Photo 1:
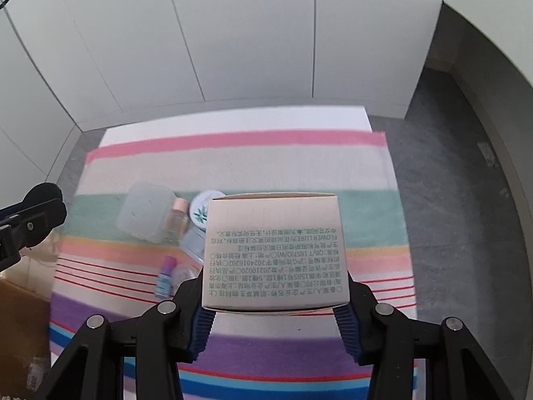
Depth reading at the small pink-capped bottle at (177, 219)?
322 mm
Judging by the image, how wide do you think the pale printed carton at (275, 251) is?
50 mm
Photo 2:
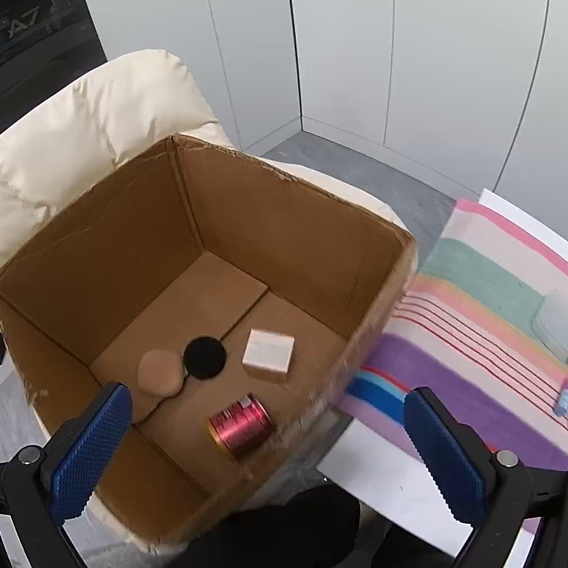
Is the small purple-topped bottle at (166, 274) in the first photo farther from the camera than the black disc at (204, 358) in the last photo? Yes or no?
no
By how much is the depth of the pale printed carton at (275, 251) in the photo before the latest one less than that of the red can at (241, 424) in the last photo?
235 mm
